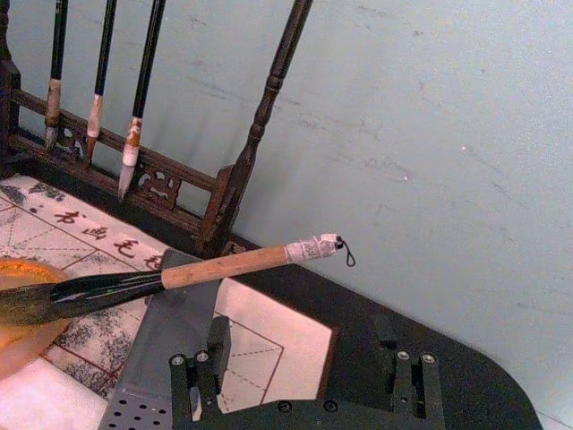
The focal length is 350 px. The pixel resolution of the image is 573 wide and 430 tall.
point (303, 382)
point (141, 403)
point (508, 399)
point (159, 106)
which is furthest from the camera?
point (159, 106)

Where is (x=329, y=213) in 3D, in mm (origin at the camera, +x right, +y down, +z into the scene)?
(55, -2, 425)

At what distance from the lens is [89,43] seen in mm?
432

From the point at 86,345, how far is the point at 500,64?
42.3cm

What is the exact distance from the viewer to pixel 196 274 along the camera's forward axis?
0.224 meters

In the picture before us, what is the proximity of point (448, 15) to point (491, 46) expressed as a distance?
0.157 feet

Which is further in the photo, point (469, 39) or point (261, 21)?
point (261, 21)

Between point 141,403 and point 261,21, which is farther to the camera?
point 261,21

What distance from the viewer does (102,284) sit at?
0.748 feet

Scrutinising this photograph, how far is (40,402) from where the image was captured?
0.211 metres

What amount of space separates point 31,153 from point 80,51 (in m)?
0.175

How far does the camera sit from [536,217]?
1.192ft

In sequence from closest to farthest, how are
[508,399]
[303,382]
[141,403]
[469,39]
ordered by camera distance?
[141,403]
[303,382]
[469,39]
[508,399]

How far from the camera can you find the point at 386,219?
408 mm

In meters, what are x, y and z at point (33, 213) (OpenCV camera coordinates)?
(-0.254, -0.002, 0.354)

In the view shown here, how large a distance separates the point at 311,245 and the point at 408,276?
9.91 inches

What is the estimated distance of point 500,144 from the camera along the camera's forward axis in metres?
0.349

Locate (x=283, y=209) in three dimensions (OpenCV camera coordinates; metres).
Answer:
(-0.001, -0.008, 0.439)

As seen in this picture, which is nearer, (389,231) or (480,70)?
(480,70)

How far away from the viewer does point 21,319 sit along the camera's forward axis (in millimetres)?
216

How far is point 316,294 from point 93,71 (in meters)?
0.394

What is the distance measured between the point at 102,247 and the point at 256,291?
16.0 centimetres

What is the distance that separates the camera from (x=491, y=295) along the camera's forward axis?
406 mm
